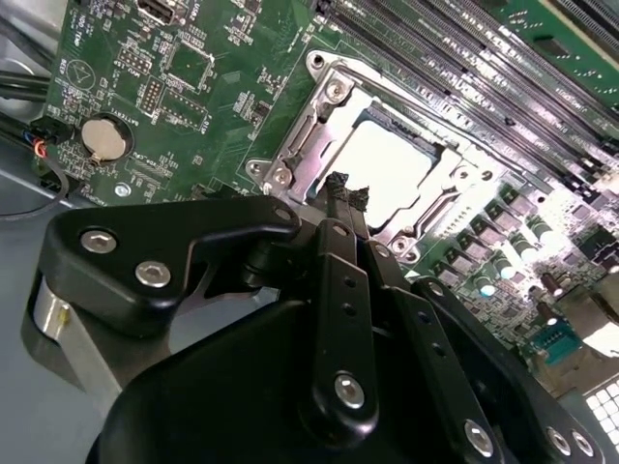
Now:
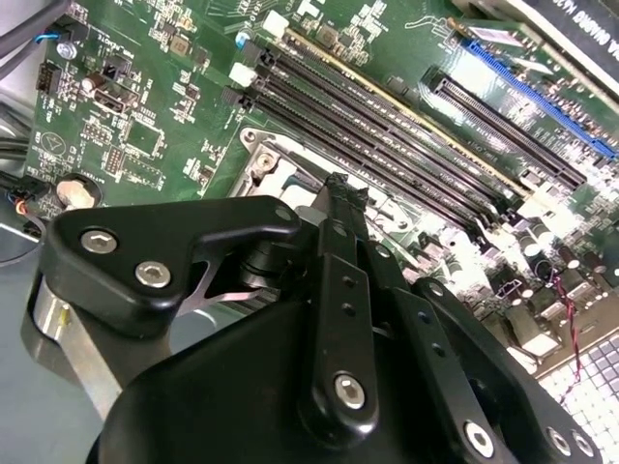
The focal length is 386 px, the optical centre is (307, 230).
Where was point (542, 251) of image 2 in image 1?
out of view
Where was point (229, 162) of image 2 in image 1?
[289, 96]
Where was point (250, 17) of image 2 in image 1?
out of view
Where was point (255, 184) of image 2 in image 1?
[320, 121]
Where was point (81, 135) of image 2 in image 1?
[115, 63]
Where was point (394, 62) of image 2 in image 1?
out of view
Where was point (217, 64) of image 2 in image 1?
out of view
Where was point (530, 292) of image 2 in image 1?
out of view
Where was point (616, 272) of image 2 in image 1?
out of view
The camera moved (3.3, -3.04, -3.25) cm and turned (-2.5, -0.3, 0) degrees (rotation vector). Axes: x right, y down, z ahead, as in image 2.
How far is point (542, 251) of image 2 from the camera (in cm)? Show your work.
Match in image 1: out of view, so can't triangulate
Depth by eye ≈ 21.6 cm
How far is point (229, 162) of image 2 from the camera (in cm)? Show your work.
Match in image 1: (289, 96)
Lens distortion: small
Corrected for the turn = (289, 96) rotated by (2.5, 0.3, 0) degrees = (291, 77)
Disparity in y = 77 − 162 = -85 px
Pixels from centre = 77 − 230 = -153 px
Depth = (focal length × move down − pixels from centre × move ahead) ÷ disparity = (386 × (-3.04) − (-153) × (-3.25)) ÷ (-85) = (-1173.44 − 497.25) ÷ (-85) = -1670.69 ÷ (-85) = 19.7 cm
